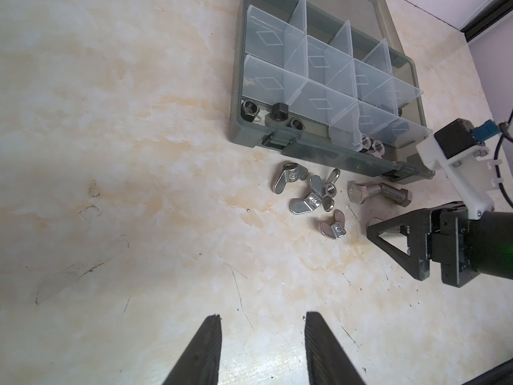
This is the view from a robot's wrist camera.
Side offset from my fingertips to the open smoky grey organizer case at pixel column 236, row 89? Give it in centimetres.

Left 2.3 cm.

vertical offset, wrist-cam image, gripper line to the open smoky grey organizer case at pixel column 236, row 89
Give it in centimetres.

Up 7.6 cm.

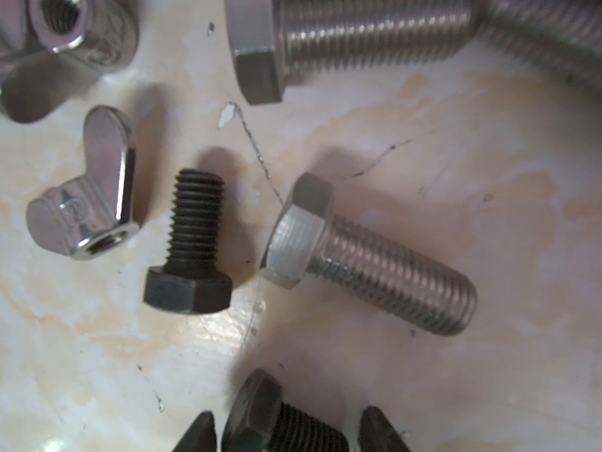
Side offset from my fingertips to the polished silver wing nut at pixel column 85, row 211? Give it in centimetres.

Left 5.5 cm.

vertical offset, wrist-cam image, gripper line to the thick threaded shank at pixel column 372, row 270
Give it in centimetres.

Up 5.2 cm.

